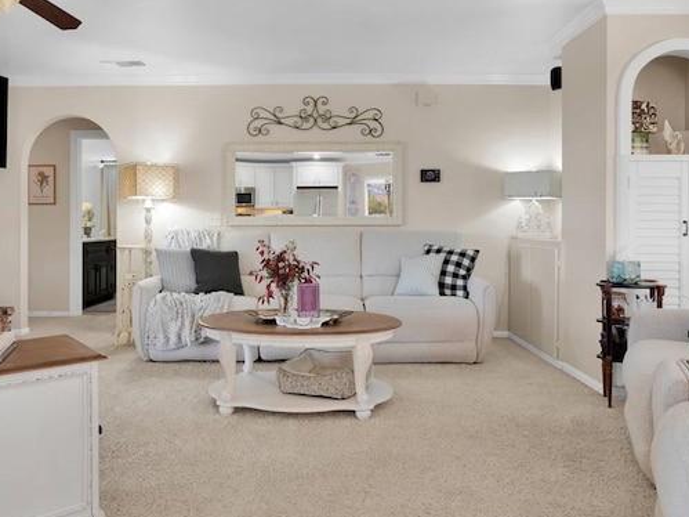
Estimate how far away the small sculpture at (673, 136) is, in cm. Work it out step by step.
Edges: (666, 119), (677, 154)
Physical size ~ 24.2 cm
Size in pixels = sqrt((677 - 666)**2 + (154 - 119)**2) = 37 px
Focal length ~ 550 px
Distance from the camera = focal length * physical size / size in pixels = 550 * 24.2 / 37 = 359.7 cm
